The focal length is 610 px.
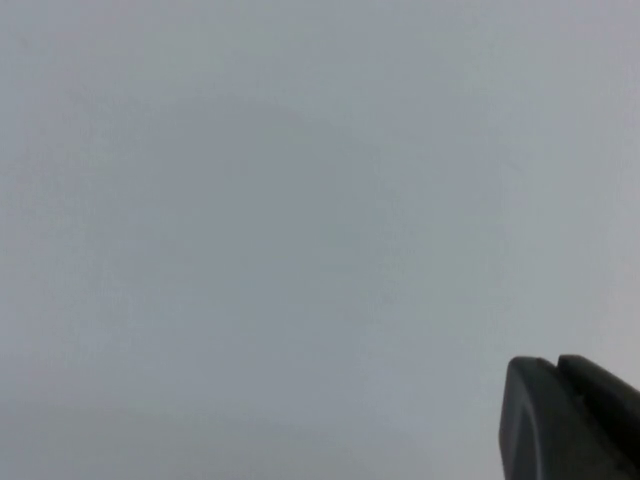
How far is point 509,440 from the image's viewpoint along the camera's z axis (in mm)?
112

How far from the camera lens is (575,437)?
84mm

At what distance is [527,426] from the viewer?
10.0cm

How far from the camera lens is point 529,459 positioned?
0.325 ft

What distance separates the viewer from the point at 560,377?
0.338 ft

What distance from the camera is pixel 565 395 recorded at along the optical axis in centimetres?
9.6

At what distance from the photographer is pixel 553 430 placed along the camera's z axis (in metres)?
0.087

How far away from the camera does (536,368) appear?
0.107m

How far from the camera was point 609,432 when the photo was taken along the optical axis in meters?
0.089
